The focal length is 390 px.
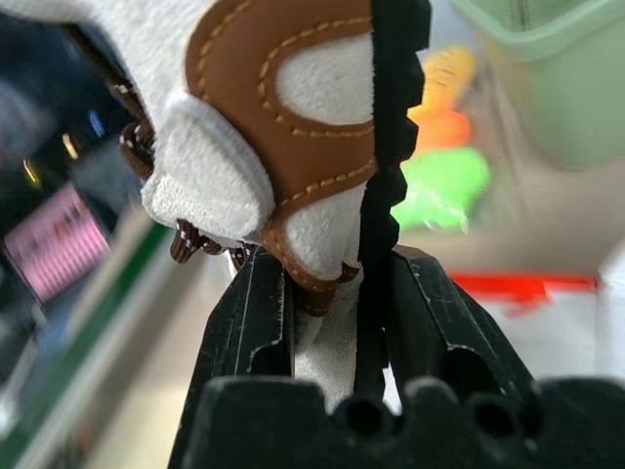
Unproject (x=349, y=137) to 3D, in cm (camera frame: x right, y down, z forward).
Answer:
(0.7, -1.6, 6.3)

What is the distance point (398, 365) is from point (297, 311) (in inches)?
0.97

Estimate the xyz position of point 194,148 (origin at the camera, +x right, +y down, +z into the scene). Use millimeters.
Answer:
(-19, -14, 65)

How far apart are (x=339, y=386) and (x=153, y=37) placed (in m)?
0.083

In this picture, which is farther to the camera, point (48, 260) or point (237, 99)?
point (48, 260)

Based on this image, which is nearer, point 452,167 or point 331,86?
point 331,86

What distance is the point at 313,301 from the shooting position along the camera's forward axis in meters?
0.074

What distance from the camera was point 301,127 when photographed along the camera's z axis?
63 mm

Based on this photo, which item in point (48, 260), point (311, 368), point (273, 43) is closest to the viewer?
point (273, 43)

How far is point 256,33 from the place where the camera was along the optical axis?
0.061 meters

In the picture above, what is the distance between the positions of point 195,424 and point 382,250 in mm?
53

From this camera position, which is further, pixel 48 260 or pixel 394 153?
pixel 48 260

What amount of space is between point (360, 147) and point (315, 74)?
14 mm

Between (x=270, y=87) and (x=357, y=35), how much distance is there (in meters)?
0.016

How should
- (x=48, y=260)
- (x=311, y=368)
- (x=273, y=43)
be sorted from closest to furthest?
(x=273, y=43), (x=311, y=368), (x=48, y=260)

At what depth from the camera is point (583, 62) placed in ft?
0.749

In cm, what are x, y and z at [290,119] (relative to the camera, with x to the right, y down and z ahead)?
(-0.3, -1.9, 6.3)

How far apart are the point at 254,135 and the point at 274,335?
0.033 metres

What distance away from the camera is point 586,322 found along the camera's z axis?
204 mm

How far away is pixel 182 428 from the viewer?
63 millimetres

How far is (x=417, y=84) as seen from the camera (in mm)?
76

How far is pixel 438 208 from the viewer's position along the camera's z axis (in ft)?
1.044

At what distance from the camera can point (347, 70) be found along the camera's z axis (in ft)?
0.206
